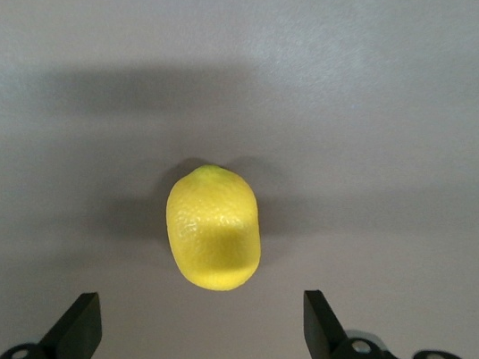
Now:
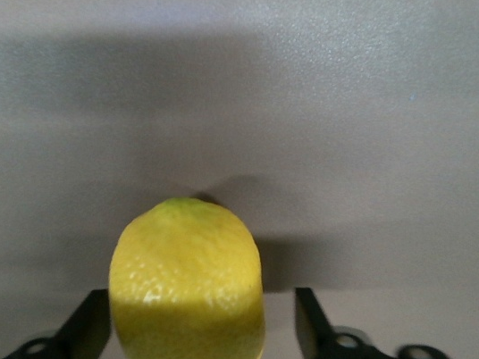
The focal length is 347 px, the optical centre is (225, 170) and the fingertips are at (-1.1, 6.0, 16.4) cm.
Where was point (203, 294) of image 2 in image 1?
[224, 214]
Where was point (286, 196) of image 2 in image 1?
[274, 170]
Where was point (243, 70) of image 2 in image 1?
[246, 90]
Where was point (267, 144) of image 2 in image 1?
[262, 136]
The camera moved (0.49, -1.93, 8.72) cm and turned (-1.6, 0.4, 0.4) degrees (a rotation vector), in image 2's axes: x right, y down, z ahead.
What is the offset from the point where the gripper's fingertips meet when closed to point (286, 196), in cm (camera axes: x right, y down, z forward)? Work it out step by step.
Match in image 1: (274, 170)
Lens distortion: small
Corrected for the turn = (274, 170) rotated by (1.6, -0.4, -0.4) degrees = (272, 160)
Parallax in y = 160 - 196 = -36 px
Pixels from centre = 160 - 170 = -10 px
Depth = (focal length · move down - pixels from centre · move ahead) / parallax = (347 · (-1.93) - (-10) · 8.72) / (-36) = (-669.71 - (-87.2)) / (-36) = -582.51 / (-36) = 16.2 cm
Right of the camera = (x - centre x) · depth / focal length = (286 - 225) · 16.2 / 347 = 2.8 cm
Down from the camera = (y - centre y) · depth / focal length = (196 - 170) · 16.2 / 347 = 1.2 cm
From the fingertips = (right, down, depth) - fingertips = (2.8, 1.2, 16.2) - (-1.1, 6.0, 16.4) = (3.9, -4.8, -0.2) cm
Between the fingers? no
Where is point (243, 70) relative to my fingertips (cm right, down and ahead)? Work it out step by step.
Match in image 1: (246, 90)
Lens distortion: small, but the shift is too small to rely on once the turn is undone
Depth ≈ 14.4 cm
Right of the camera = (x - centre x) · depth / focal length = (243 - 225) · 14.4 / 347 = 0.7 cm
Down from the camera = (y - centre y) · depth / focal length = (70 - 170) · 14.4 / 347 = -4.1 cm
From the fingertips = (right, down, depth) - fingertips = (0.7, -4.1, 14.4) - (-1.1, 6.0, 16.4) = (1.8, -10.1, -2.0) cm
Between the fingers? no
